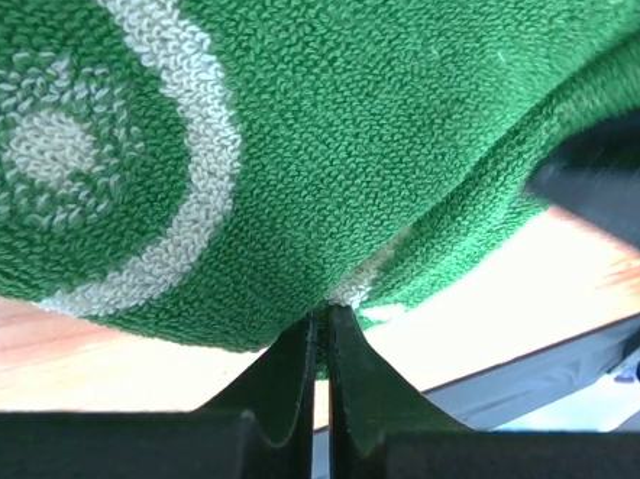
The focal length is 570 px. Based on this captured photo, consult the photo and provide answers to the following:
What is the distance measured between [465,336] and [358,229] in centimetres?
16.2

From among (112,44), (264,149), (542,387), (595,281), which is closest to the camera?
(112,44)

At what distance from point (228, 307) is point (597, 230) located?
0.08m

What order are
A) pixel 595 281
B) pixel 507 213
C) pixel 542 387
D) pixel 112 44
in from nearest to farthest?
pixel 112 44, pixel 507 213, pixel 595 281, pixel 542 387

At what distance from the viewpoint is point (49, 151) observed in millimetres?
65

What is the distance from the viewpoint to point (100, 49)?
0.06 m

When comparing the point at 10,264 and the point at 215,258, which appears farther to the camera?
the point at 215,258

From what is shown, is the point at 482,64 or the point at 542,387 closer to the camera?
the point at 482,64

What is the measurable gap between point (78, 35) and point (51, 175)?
0.02 metres

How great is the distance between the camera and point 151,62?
6.5 centimetres

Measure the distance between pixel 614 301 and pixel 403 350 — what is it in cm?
16.0

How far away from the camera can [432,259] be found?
0.404ft

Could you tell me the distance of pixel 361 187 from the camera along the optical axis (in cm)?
9.6

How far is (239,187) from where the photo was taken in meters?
0.09

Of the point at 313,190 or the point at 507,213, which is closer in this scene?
the point at 313,190

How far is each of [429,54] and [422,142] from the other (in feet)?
0.05

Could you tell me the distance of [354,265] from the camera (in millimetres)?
111

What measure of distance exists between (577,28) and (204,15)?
0.06m

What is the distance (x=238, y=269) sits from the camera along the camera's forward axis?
9.6 centimetres

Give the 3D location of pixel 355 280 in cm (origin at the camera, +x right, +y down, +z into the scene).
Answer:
(0.8, 0.9, 12.3)

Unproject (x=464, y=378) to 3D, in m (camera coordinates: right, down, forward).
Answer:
(0.075, 0.073, 0.296)

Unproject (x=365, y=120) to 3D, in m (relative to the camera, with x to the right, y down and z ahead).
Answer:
(0.007, -0.018, 0.087)

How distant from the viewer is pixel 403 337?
21.5 cm
